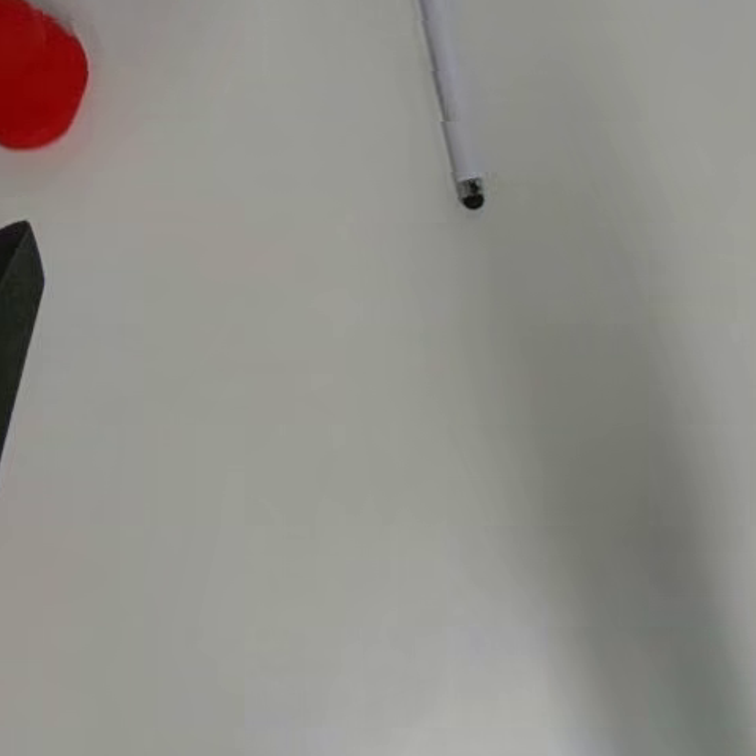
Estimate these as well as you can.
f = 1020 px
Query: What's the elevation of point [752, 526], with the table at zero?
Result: 0.0 centimetres
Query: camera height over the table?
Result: 36.5 centimetres
